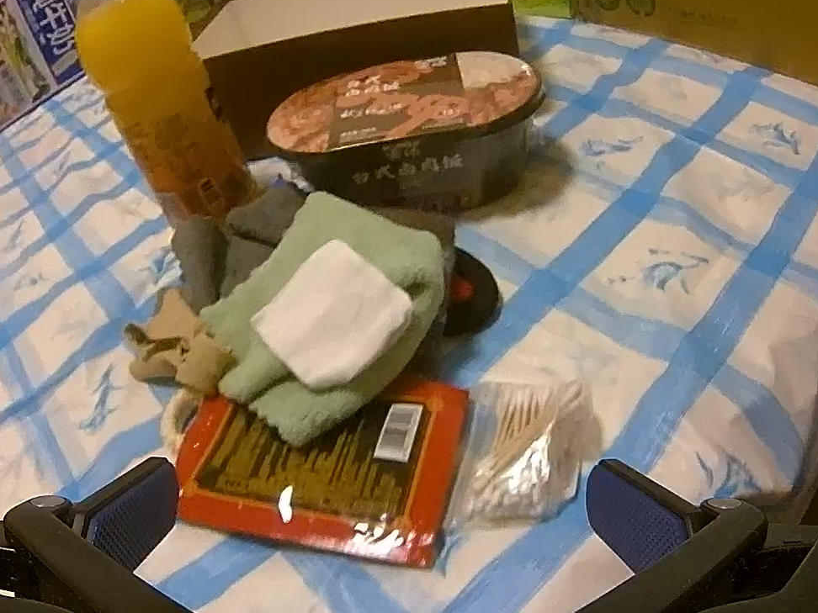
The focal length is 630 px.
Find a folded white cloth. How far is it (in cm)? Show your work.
Pixel: (331, 313)
Endpoints: (285, 366), (381, 270)
Size in pixels = sqrt((381 - 285)**2 + (366 - 270)**2) = 136 px
Physical size ~ 7.4 cm
Distance from the camera = focal length * physical size / size in pixels = 630 * 7.4 / 136 = 34.3 cm
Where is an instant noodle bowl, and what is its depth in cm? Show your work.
Pixel: (410, 136)
Endpoints: (273, 146), (530, 126)
Size in pixels = sqrt((530 - 273)**2 + (146 - 126)**2) = 258 px
Physical size ~ 18.7 cm
Distance from the camera = focal length * physical size / size in pixels = 630 * 18.7 / 258 = 45.7 cm
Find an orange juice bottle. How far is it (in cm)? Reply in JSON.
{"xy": [162, 119], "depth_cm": 44.5}
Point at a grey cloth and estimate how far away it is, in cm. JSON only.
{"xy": [237, 245], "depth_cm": 47.8}
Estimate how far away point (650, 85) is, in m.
0.547
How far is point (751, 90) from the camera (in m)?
0.507
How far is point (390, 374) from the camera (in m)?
0.343
